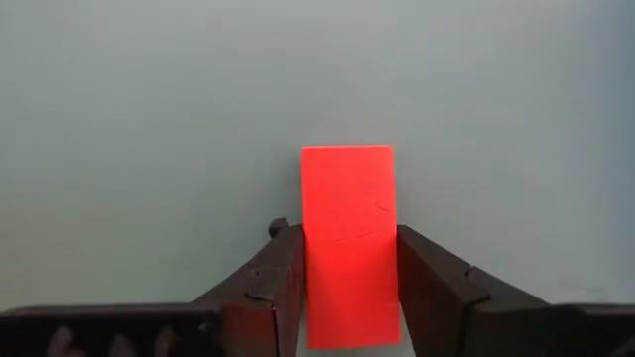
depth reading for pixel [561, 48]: 12.4 cm
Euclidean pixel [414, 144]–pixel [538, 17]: 7.2 cm
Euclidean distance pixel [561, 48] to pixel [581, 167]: 4.7 cm
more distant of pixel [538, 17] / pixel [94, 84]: pixel [538, 17]
